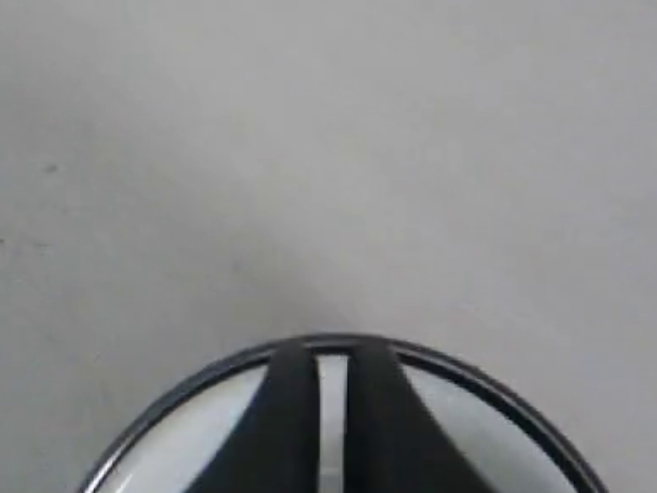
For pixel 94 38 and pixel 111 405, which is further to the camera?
pixel 94 38

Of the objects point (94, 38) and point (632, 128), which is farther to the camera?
point (94, 38)

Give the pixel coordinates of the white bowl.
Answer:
(177, 463)

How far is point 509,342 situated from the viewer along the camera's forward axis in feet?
0.904

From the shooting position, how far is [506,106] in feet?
0.962

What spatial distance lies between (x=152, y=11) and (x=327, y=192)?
10.1cm

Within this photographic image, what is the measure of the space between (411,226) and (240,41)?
96 mm

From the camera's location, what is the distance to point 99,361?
0.939 feet

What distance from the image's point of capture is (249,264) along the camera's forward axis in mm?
290

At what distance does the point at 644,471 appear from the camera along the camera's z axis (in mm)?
262

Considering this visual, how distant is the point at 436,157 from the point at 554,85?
49 mm

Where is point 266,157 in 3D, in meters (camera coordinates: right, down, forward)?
(-0.022, -0.032, 0.299)

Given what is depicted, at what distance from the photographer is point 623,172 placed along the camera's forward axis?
0.932 ft

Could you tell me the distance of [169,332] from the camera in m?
0.287

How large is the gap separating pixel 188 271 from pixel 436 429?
0.679 ft

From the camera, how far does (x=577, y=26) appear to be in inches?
11.69

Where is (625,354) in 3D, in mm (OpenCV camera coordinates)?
(95, 34, 271)
